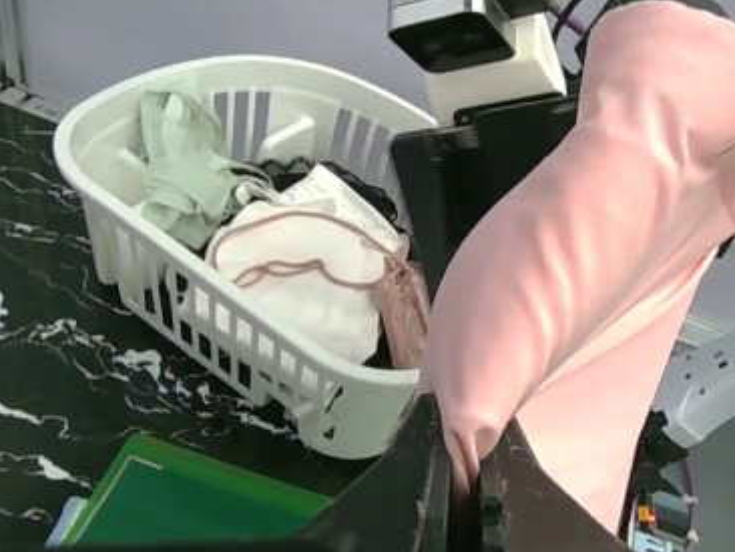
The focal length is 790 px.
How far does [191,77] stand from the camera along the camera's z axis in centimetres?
78.8

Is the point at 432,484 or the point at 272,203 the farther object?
the point at 272,203

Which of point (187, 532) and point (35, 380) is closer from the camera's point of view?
point (187, 532)

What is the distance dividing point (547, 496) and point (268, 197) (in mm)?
706

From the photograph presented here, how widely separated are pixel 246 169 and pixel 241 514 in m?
0.366

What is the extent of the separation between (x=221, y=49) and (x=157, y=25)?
0.074 meters

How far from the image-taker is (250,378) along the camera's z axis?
2.302 feet

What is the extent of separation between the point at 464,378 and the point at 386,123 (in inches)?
29.13

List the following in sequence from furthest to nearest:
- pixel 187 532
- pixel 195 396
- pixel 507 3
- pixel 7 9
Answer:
1. pixel 7 9
2. pixel 195 396
3. pixel 187 532
4. pixel 507 3

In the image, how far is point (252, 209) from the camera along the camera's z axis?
0.750m

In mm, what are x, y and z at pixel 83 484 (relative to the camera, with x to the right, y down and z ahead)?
(-221, 165, 644)

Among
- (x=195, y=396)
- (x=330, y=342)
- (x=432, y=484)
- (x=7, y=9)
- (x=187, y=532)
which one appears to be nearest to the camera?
(x=432, y=484)

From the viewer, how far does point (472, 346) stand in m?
0.127

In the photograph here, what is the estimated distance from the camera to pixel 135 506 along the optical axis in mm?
616

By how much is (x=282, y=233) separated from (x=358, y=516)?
25.52 inches

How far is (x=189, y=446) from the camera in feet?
2.247

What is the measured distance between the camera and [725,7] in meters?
0.716

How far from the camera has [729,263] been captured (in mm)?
887

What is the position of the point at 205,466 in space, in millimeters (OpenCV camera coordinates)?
(-131, 157, 662)

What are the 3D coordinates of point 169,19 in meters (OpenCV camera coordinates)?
(-0.213, -0.281, 0.906)

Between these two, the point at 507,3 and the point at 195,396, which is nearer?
the point at 507,3

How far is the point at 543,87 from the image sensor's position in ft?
1.072

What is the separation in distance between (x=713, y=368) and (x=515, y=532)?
58.0 centimetres
